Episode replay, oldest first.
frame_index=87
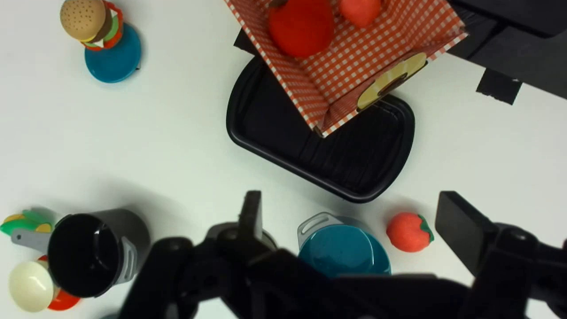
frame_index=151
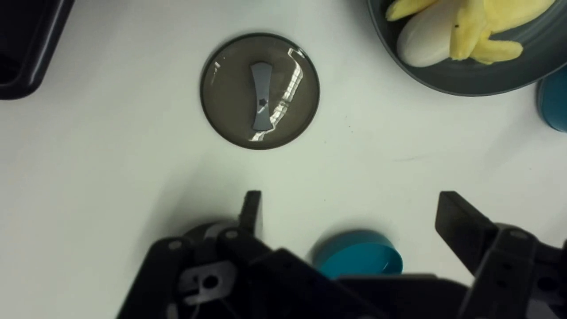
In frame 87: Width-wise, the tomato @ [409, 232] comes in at four centimetres.
